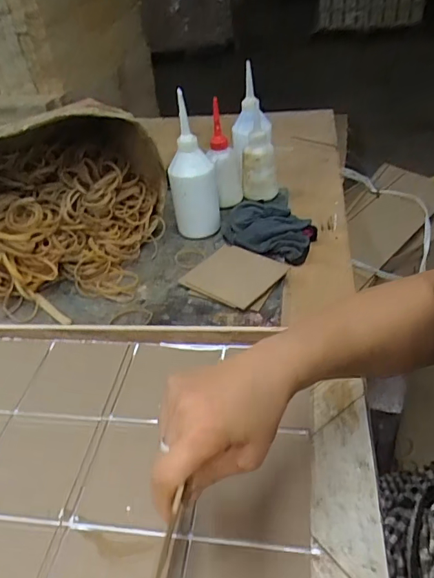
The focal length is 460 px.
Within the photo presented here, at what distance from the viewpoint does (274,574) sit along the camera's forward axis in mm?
363

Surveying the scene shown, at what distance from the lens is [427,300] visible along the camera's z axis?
389 millimetres

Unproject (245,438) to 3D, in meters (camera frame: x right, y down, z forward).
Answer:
(0.018, 0.096, 0.296)

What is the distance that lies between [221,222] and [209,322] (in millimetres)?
237

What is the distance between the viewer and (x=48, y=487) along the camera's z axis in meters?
0.434

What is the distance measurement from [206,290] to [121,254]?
0.498 ft

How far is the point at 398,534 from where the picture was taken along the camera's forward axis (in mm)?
434

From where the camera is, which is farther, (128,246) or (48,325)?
(128,246)

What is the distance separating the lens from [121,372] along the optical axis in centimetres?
54.5

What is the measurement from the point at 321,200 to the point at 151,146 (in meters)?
0.361

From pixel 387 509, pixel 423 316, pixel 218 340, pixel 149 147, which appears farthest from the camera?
pixel 149 147

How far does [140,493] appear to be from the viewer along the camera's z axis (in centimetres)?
41.3

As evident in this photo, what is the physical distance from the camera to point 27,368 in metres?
0.579

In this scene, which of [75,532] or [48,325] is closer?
[75,532]

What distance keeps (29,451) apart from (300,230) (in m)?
0.471

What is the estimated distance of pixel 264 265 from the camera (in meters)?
0.663

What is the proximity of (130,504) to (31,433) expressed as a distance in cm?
14.2

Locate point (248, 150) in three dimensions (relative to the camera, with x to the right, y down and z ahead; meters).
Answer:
(0.052, -0.231, 0.772)

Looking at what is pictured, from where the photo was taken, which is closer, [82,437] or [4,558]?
[4,558]

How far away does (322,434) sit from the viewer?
44.4 centimetres

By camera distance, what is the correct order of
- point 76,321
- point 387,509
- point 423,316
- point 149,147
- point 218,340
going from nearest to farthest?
point 423,316 < point 387,509 < point 218,340 < point 76,321 < point 149,147

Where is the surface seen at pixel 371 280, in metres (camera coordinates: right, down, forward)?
(0.244, -0.013, 0.733)

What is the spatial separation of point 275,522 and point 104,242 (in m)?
0.453
